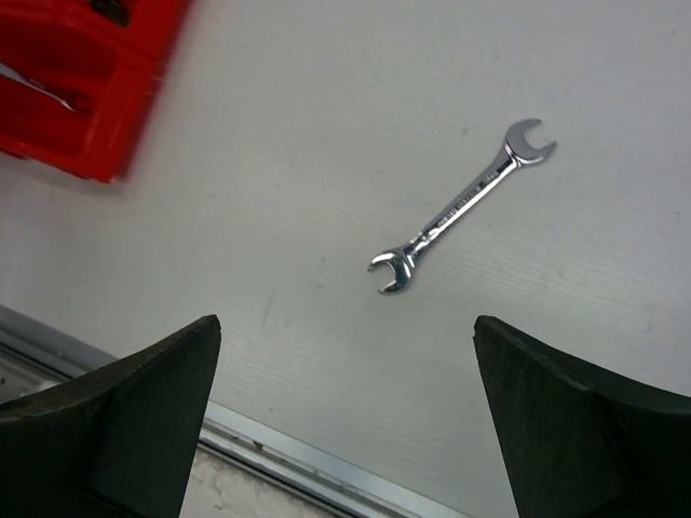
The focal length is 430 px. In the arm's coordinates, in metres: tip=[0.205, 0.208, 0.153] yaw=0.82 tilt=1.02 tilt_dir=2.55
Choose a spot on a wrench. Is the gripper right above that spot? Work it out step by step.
Wrench: pixel (516, 153)
Where the gripper would land: (406, 329)
Gap right in the image ≈ 0.085 m
Gap up in the image ≈ 0.129 m
Image right, in the arm's axes = (cos(yaw), sin(yaw)) = (cos(0.82), sin(0.82)) = (0.682, 0.731)
Image up, in the arm's axes = (-sin(yaw), cos(yaw)) = (-0.731, 0.682)
Move = gap right × image right + gap up × image up = 0.085 × (0.682, 0.731) + 0.129 × (-0.731, 0.682) = (-0.036, 0.150) m
New position = tip + move = (0.205, 0.208) + (-0.036, 0.150) = (0.169, 0.358) m
Distance to move = √((-0.036)² + 0.150²) = 0.154 m
Lined up (within 0.02 m)? 0.154 ≥ 0.02, so no
